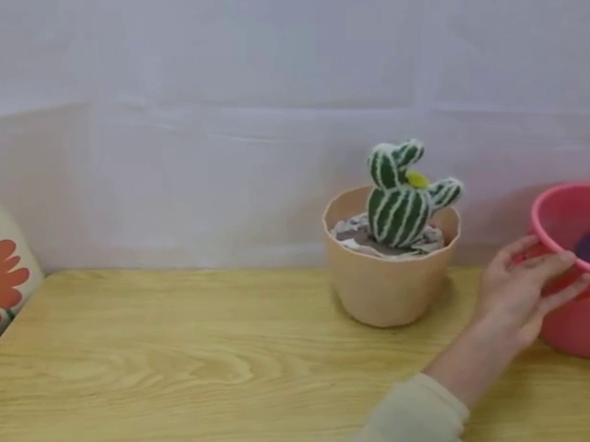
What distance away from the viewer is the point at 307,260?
72.8 cm

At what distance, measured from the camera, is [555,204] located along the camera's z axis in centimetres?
57.7

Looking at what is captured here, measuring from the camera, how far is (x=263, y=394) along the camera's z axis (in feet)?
1.759

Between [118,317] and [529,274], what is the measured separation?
51.5 cm

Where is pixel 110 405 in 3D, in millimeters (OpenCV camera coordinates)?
(-194, 219, 542)

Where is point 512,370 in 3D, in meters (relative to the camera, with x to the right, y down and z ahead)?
(0.267, 0.204, 0.536)

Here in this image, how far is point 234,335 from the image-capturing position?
617 mm

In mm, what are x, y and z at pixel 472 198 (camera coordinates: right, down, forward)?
(249, -35, 630)

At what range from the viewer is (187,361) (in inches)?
23.09

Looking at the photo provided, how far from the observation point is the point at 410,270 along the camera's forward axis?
514 mm

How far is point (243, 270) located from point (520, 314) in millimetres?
431

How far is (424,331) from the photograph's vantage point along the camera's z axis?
0.605 m

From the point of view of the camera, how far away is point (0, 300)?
0.675m

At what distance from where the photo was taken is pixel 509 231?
0.642 metres

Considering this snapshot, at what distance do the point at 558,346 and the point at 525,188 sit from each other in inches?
9.32
